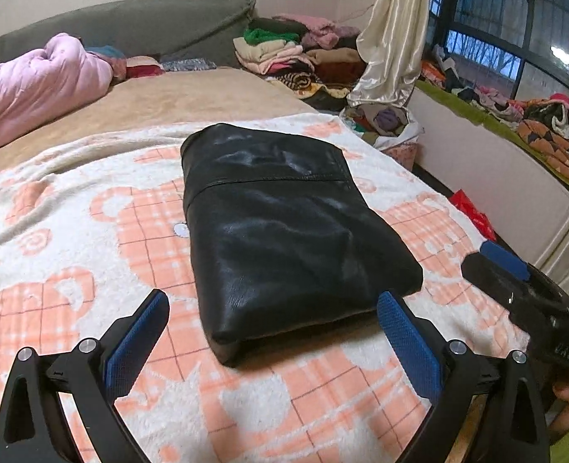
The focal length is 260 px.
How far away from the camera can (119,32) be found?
3.641ft

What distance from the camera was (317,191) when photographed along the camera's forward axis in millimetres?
274

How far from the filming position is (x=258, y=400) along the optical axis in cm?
18.5

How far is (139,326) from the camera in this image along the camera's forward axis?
3.17 inches

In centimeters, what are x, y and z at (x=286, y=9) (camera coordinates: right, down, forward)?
(5.1, -192.8, 161.9)

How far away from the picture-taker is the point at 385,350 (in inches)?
9.50

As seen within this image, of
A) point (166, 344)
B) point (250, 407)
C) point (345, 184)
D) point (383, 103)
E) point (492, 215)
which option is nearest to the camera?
point (250, 407)

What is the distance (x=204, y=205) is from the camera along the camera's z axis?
0.24 m

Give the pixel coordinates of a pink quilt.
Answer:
(9, 98)

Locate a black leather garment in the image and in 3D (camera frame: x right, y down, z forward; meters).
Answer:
(280, 228), at (-0.003, -0.003, 0.225)

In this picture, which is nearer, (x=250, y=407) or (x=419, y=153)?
(x=250, y=407)

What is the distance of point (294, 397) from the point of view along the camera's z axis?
7.59 inches

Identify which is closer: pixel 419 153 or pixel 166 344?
pixel 166 344

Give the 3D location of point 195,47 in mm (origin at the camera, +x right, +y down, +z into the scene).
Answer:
(-643, -1347, 1449)

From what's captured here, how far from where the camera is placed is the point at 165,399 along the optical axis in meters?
0.17

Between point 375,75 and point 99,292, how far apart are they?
6.456 feet

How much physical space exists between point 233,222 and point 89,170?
1.253ft

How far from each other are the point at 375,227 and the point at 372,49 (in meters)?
1.93

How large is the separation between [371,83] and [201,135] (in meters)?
1.72

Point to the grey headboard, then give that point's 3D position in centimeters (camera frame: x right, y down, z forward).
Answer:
(126, 27), at (-110.4, -144.3, 111.9)
